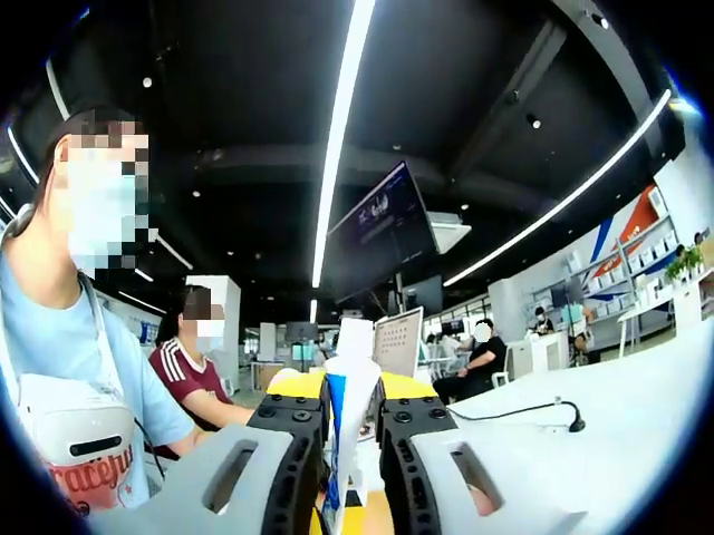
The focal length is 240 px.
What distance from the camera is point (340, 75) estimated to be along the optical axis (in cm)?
117.0

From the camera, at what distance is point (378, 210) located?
0.855 meters

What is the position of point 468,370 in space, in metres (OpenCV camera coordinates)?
(1.144, 1.029, 2.010)

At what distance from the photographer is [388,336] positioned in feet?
2.830

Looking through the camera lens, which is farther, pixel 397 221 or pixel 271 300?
pixel 271 300

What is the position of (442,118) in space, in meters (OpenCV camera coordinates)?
(0.946, -1.600, 2.028)

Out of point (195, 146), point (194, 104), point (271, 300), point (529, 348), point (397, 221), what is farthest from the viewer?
point (271, 300)

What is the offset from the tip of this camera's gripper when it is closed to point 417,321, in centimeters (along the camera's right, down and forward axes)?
(18.8, 11.2, 57.8)

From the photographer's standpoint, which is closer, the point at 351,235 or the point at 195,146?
the point at 351,235

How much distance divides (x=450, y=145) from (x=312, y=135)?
1.586 metres

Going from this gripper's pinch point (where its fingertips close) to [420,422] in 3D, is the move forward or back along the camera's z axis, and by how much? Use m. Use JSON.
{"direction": "back", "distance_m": 0.065}

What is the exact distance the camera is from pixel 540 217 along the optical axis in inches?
113.75

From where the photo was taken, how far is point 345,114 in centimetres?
149.3

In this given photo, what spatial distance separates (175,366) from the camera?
0.494 m

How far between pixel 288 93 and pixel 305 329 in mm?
3747

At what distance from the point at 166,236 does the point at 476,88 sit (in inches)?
196.97

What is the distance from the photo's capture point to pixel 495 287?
17.176 feet

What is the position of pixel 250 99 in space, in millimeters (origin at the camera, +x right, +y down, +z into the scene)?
(-1012, -1653, 1714)

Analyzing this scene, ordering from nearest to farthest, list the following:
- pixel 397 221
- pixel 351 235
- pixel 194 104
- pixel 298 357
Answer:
pixel 397 221, pixel 351 235, pixel 194 104, pixel 298 357

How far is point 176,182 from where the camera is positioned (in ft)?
7.621

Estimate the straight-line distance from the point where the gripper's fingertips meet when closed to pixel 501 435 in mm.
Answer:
471

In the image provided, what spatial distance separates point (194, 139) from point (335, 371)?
3.026m

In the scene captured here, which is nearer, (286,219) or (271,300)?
(286,219)

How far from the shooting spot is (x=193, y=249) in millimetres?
3754

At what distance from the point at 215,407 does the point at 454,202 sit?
11.306 feet

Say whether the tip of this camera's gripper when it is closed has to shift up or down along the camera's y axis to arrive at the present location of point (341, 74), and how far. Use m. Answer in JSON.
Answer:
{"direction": "up", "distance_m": 1.328}

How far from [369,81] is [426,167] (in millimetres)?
1305
